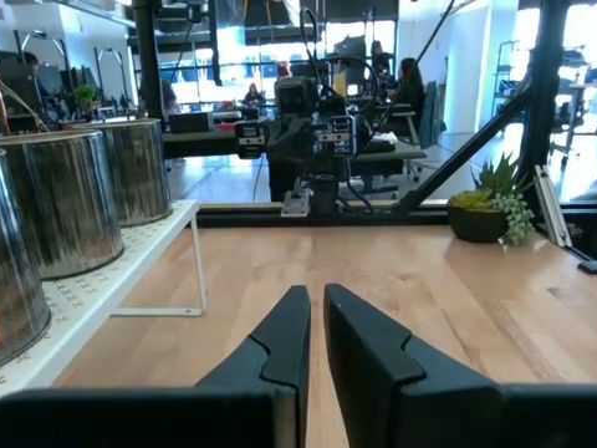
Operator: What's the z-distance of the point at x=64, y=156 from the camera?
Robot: 9.3 inches or so.
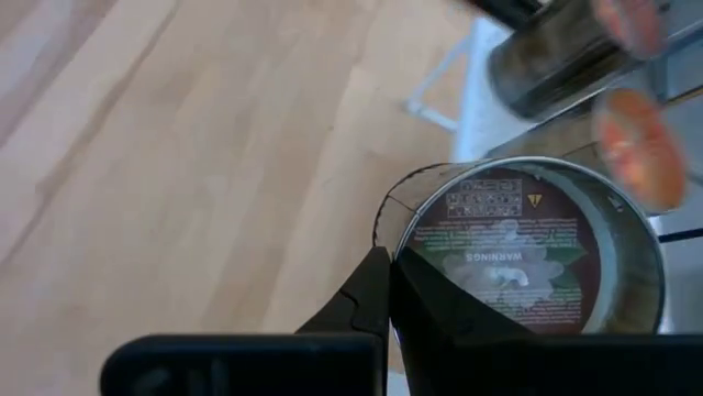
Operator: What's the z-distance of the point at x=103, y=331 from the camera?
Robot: 10.4 inches or so.
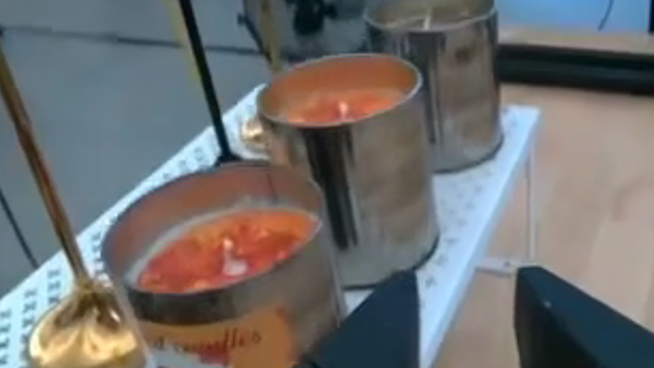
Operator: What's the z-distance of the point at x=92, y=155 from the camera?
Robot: 102.7 inches or so.
